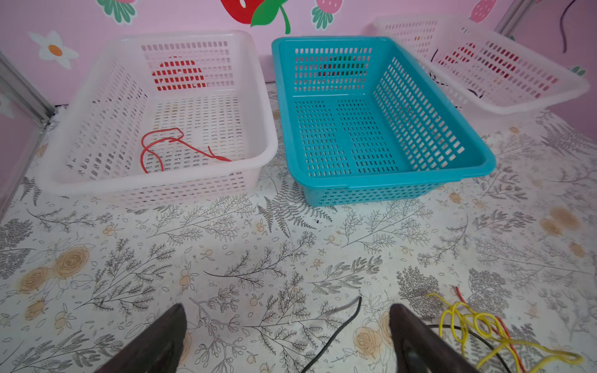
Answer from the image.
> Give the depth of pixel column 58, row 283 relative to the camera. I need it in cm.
Approximately 26.5 cm.
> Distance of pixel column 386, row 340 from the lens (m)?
I'd estimate 0.246 m.
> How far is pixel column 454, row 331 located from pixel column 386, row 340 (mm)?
I'd say 86 mm.
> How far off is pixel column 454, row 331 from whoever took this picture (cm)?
Estimated at 25.2 cm.
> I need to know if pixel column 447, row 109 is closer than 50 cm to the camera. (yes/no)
yes
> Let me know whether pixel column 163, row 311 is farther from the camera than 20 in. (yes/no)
no
